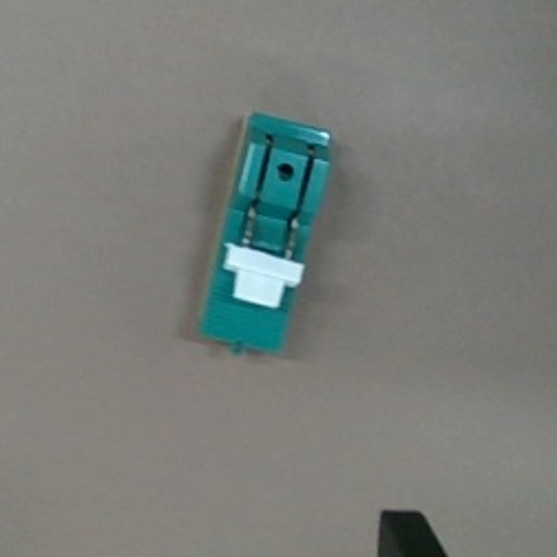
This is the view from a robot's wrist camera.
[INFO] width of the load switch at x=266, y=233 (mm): 45
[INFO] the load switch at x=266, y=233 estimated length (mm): 119
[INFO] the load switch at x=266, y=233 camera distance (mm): 431
